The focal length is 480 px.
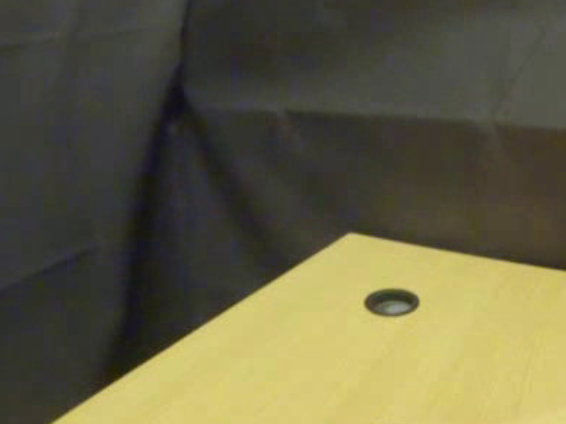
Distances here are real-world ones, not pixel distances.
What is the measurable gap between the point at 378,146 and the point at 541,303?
0.309m

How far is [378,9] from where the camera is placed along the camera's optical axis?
1.834 ft

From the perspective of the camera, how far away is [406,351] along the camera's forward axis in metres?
0.368

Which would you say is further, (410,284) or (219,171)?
(219,171)

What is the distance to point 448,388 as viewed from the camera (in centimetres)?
31.2

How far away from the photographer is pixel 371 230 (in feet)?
2.096

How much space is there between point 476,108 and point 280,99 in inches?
12.06

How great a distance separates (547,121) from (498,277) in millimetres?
207

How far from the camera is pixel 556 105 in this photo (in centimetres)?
42.6

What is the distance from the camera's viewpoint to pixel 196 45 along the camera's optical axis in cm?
80.5

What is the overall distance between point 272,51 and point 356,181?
269mm

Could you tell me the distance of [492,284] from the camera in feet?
1.484

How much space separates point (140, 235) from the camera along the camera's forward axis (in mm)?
860

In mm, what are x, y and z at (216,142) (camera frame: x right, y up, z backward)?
(-122, 132, -806)

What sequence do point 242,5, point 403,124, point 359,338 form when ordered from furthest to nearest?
point 242,5 → point 403,124 → point 359,338

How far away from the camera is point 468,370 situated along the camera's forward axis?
0.328m

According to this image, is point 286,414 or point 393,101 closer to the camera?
point 286,414

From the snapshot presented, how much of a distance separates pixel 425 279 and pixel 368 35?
14.25 inches

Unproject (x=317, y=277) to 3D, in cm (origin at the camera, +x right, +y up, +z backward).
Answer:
(3.7, -8.2, -52.3)

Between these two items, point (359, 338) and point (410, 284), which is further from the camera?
point (410, 284)

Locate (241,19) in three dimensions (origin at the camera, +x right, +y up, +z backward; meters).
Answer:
(-0.100, 0.349, -0.725)

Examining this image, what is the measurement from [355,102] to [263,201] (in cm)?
24.9

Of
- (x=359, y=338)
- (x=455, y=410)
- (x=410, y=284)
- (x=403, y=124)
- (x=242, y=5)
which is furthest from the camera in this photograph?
(x=242, y=5)
